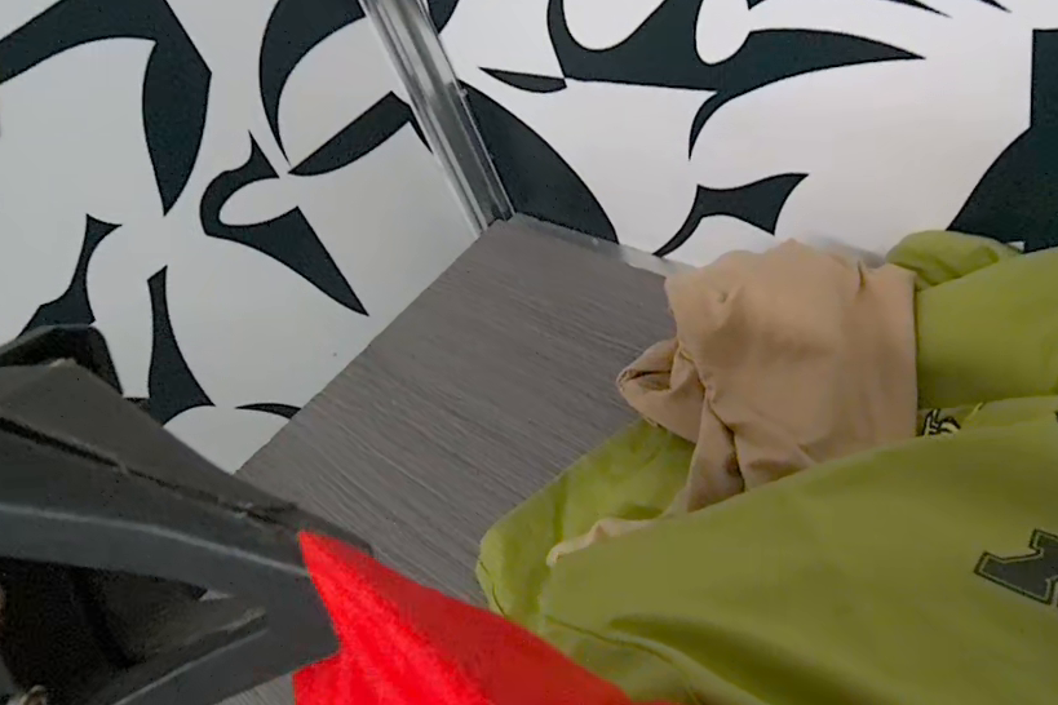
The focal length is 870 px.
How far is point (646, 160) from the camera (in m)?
0.634
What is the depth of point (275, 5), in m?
0.645
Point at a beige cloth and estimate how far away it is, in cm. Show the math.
Location: (783, 375)
Edges: (635, 407), (912, 316)
Apparent span = √((912 − 635)² + (407 − 316)²) = 292 px
True span ≈ 15.8 cm
Distance = focal length × true span ÷ apparent span = 870 × 15.8 ÷ 292 = 47.1 cm
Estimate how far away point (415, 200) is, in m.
0.774
